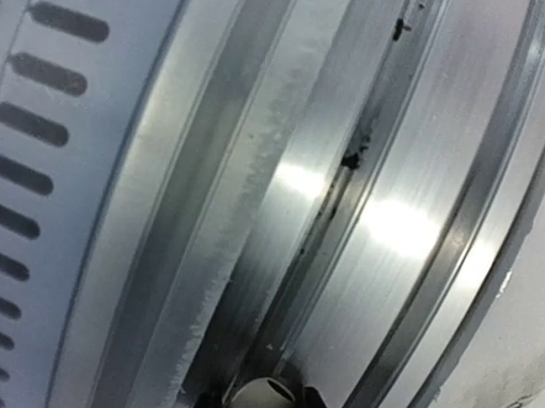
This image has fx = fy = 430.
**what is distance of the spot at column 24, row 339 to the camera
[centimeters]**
Estimated at 8.5 centimeters.

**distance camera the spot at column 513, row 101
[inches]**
Roughly 3.3 inches from the viewpoint.

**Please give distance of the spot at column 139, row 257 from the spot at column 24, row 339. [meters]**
Straight line: 0.038 meters.

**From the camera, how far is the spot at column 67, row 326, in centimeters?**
8.5 centimeters, roughly.

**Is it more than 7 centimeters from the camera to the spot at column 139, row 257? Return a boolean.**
True

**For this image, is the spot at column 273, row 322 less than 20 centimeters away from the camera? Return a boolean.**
True

